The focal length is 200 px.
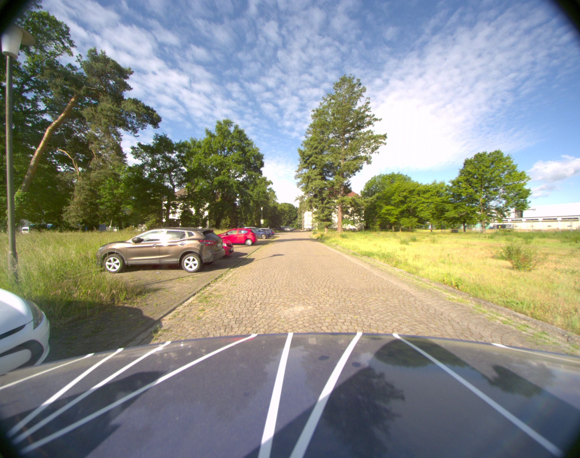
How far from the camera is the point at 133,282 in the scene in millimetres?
6456

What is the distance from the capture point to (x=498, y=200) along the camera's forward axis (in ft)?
89.6

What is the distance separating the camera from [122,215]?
46.7m

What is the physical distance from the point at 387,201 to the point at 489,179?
21.9 metres

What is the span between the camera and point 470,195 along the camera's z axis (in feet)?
87.5

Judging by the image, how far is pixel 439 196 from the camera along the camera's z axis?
131 ft

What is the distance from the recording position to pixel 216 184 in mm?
44798

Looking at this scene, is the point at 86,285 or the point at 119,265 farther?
the point at 119,265

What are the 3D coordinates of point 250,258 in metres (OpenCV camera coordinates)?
(-2.23, 1.52, 11.24)

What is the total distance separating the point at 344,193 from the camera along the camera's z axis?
4167cm

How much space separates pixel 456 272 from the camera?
22.0 feet

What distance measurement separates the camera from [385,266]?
8.36m

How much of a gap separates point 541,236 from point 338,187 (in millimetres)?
27120

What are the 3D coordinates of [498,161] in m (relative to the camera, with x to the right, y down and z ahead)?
(26.47, -8.95, 25.99)

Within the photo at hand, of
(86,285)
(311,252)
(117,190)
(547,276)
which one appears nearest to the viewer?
(86,285)

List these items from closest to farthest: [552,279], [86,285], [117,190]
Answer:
[86,285]
[552,279]
[117,190]

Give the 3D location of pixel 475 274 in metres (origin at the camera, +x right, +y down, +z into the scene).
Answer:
(6.01, 1.40, 6.64)

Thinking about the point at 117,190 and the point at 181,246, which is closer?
the point at 181,246

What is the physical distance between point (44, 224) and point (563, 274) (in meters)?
66.2

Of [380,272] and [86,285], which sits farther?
[380,272]

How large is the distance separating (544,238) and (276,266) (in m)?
27.5

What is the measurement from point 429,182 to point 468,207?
643 inches

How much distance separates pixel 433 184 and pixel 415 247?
32.0 m
